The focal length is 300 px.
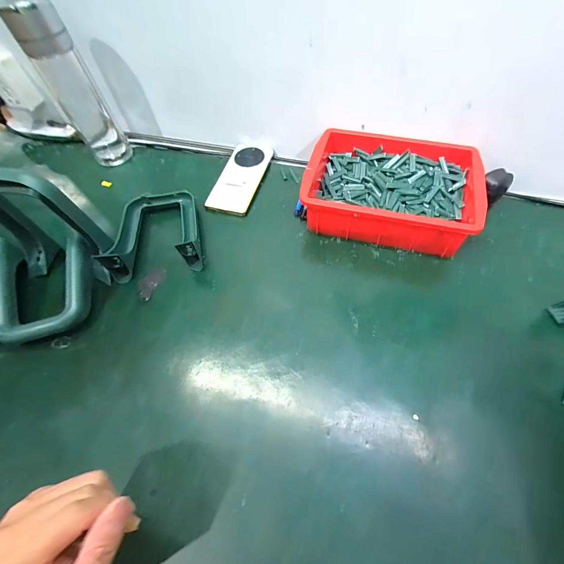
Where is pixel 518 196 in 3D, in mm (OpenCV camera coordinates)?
(405, -146, 494)

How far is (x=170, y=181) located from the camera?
561 millimetres

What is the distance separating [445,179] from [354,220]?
6.68 inches

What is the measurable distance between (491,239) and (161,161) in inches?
23.54

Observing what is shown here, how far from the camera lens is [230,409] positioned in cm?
34.6

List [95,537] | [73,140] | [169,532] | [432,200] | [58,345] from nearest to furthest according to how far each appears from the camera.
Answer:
[95,537] < [169,532] < [58,345] < [432,200] < [73,140]

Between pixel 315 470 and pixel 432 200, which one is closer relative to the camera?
pixel 315 470

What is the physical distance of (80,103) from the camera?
518 millimetres

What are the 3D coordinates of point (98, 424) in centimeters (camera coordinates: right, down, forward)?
(-20.2, 15.7, 35.1)

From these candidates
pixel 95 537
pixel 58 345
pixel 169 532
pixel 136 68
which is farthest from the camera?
pixel 136 68

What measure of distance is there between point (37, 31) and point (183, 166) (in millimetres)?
251

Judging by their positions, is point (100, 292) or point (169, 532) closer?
point (169, 532)

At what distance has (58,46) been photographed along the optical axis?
459 millimetres

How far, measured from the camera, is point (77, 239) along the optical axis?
0.436 metres

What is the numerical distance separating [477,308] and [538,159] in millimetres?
290

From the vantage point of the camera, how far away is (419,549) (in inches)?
10.59

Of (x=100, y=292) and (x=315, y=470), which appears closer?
(x=315, y=470)

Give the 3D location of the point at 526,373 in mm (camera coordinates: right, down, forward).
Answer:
(287, 107, 343)

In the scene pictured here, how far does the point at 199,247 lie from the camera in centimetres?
46.0

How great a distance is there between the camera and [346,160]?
51.5cm

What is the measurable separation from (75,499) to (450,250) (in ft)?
1.559

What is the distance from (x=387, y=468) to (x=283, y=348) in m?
0.166

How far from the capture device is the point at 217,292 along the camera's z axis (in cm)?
43.3
